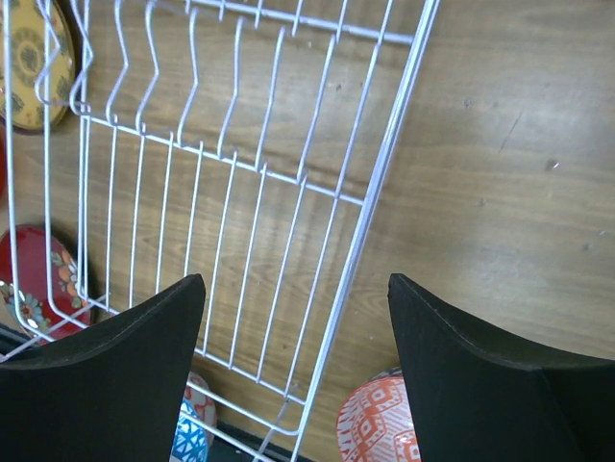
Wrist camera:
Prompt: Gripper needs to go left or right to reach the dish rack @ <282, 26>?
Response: left

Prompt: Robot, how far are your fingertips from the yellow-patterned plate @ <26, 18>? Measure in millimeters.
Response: 411

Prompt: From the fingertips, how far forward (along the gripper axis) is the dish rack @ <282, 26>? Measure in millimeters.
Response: 220

